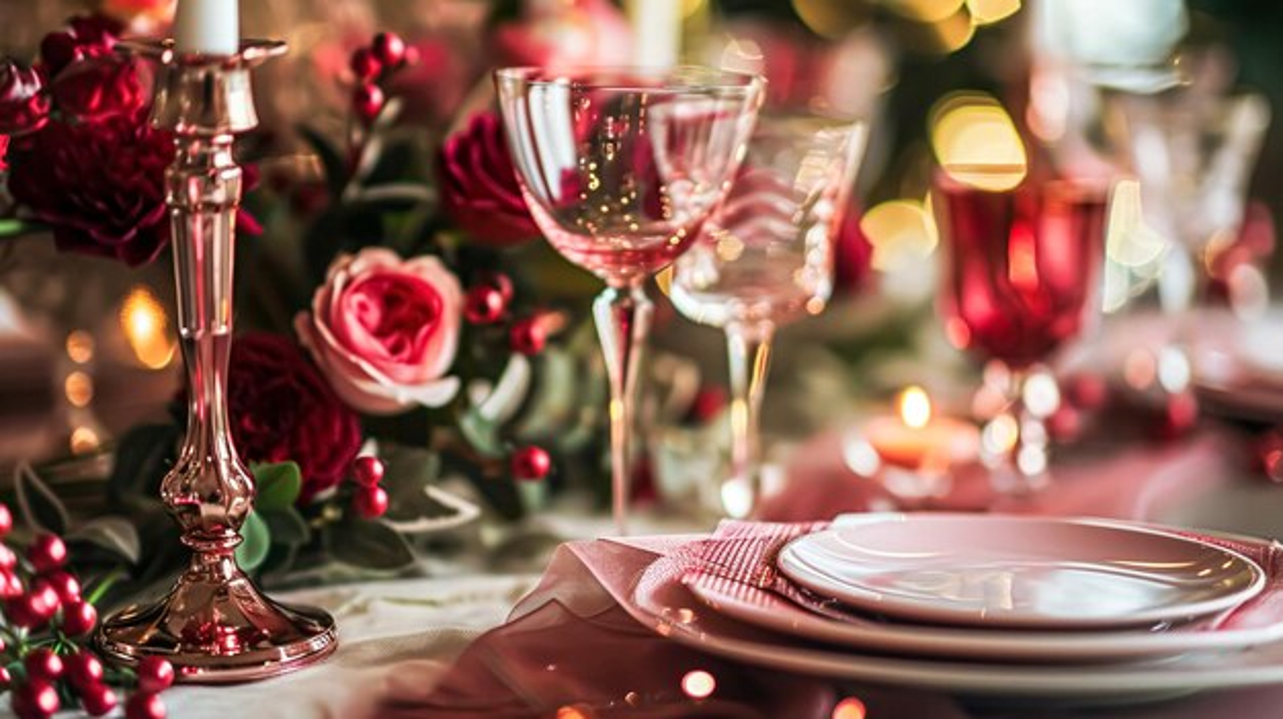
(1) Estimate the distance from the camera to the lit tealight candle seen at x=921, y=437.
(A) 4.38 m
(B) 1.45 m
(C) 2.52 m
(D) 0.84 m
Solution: (B)
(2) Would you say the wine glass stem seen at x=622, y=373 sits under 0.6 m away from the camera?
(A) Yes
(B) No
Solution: (B)
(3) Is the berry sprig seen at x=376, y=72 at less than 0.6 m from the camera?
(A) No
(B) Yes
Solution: (A)
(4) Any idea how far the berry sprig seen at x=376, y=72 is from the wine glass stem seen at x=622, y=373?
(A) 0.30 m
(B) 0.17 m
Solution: (B)
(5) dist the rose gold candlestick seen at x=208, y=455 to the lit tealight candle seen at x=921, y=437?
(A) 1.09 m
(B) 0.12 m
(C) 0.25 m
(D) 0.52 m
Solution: (D)
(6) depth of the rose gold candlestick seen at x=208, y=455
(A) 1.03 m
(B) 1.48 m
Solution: (A)
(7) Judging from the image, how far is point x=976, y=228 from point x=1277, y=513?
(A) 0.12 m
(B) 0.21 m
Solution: (B)
